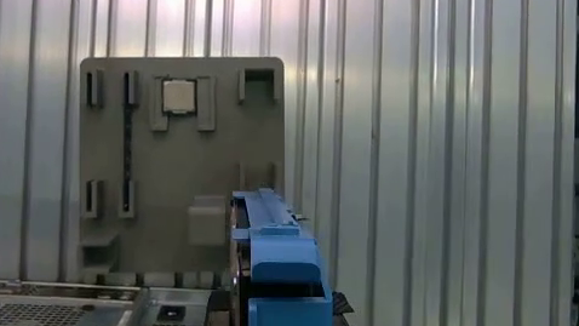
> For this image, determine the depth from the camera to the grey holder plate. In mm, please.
487 mm
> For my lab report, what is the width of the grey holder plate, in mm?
206 mm
